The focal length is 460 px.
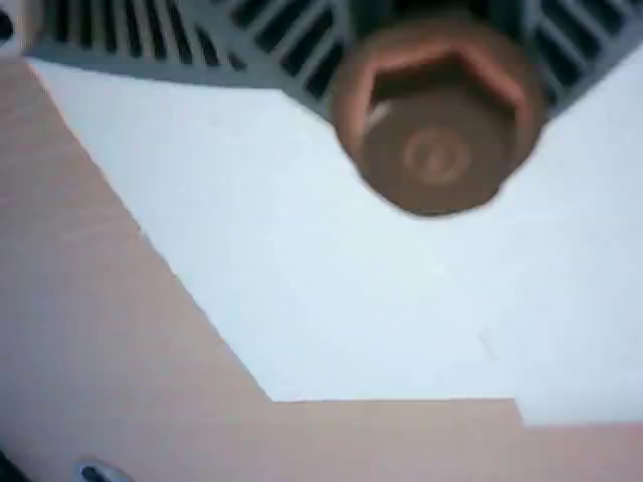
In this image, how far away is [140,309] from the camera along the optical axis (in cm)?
21.7
